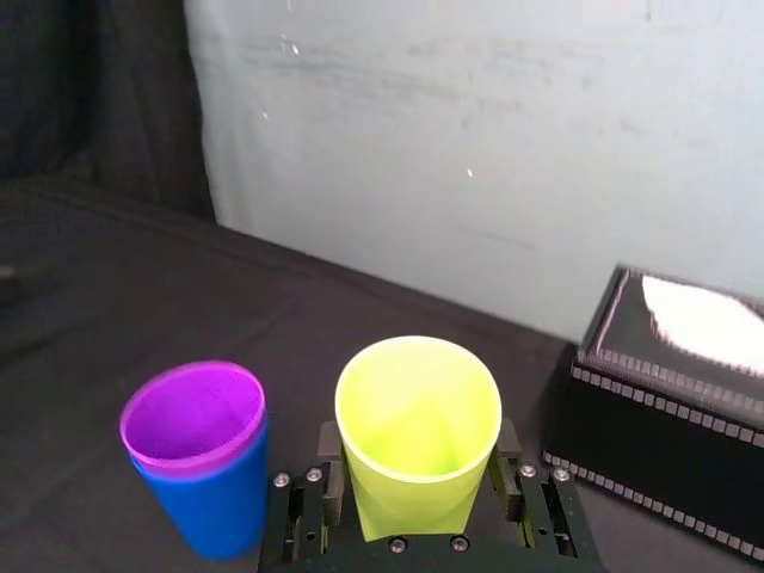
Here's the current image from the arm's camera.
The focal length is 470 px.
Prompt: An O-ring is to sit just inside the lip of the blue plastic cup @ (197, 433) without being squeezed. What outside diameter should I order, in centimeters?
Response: 6 cm

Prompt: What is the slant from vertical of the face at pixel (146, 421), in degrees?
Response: 13°

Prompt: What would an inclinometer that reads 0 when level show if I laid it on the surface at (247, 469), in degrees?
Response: 85°

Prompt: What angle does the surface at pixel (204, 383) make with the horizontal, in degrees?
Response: 80°

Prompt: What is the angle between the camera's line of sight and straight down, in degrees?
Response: 58°

